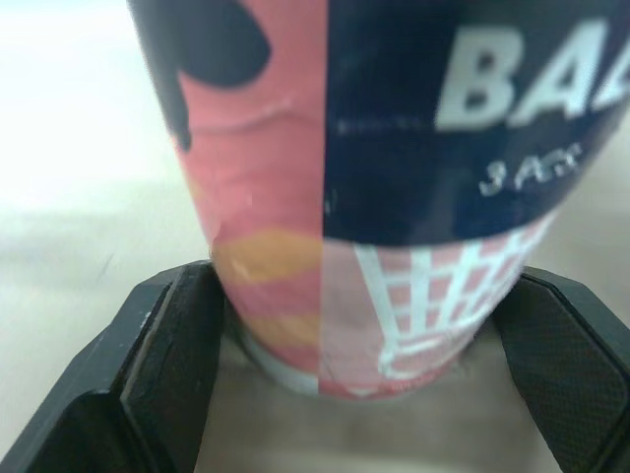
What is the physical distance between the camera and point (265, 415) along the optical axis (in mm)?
81

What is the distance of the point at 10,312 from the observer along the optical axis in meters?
0.096

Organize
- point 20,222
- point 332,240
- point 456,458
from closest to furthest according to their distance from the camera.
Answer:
point 332,240, point 456,458, point 20,222

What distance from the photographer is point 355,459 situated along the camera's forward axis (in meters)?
0.075

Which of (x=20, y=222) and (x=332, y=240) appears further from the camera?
(x=20, y=222)

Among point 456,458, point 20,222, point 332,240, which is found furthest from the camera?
point 20,222

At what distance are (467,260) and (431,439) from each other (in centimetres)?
4.4

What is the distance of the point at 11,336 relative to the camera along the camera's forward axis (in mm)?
92

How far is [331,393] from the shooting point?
80 millimetres

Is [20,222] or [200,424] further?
[20,222]

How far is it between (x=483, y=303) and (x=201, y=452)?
6.3cm

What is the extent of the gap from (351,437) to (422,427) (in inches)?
0.59

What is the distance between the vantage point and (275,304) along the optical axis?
0.208 ft

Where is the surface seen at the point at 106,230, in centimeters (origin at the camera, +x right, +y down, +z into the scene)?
(-6.3, -0.2, 11.4)

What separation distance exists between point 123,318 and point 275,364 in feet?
0.103

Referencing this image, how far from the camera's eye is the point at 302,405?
0.269ft

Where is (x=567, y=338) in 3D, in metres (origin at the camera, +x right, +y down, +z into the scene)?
(0.044, 0.018, 0.067)

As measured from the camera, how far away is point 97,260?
108mm

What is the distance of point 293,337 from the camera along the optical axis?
6.7 cm

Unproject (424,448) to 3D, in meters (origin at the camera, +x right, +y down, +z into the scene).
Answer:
(0.022, 0.043, 0.076)

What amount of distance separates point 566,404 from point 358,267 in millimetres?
47

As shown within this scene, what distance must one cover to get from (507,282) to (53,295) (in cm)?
10.9

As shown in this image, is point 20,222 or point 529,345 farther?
point 20,222
